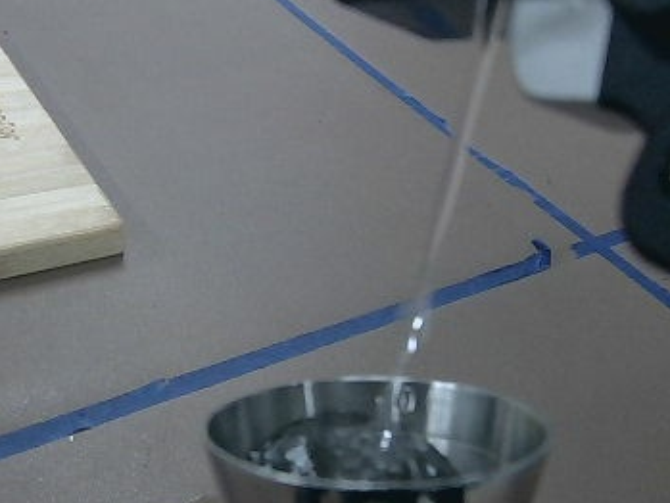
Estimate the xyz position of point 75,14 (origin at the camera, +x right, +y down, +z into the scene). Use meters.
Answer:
(-0.176, -0.161, 0.608)

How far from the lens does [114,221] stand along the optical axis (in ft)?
1.33

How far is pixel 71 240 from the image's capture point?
393 mm

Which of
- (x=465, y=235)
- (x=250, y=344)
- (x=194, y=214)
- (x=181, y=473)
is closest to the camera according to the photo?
(x=181, y=473)

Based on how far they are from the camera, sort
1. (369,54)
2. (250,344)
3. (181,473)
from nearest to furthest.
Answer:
(181,473)
(250,344)
(369,54)

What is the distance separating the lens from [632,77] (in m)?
0.09

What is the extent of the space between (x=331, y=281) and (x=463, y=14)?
1.037ft

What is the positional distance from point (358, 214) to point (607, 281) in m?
0.13

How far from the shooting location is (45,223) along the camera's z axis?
0.39 meters

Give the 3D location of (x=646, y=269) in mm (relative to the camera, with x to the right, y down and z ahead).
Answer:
(166, 10, 482)

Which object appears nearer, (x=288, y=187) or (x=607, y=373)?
(x=607, y=373)

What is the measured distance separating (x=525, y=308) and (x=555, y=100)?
1.134 feet

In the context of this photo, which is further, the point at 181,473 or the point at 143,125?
the point at 143,125

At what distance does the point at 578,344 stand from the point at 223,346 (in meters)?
0.17

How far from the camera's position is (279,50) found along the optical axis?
24.32 inches

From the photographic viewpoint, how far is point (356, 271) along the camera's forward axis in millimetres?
435

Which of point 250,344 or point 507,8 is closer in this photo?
point 507,8

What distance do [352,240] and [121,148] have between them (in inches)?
5.44

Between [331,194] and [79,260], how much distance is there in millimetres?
146

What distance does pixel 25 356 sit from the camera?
35.2 centimetres

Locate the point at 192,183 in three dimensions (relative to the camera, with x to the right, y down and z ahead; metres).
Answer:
(-0.075, -0.036, 0.471)

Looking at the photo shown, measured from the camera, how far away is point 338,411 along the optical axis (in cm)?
16.1

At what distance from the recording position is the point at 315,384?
15.8 centimetres
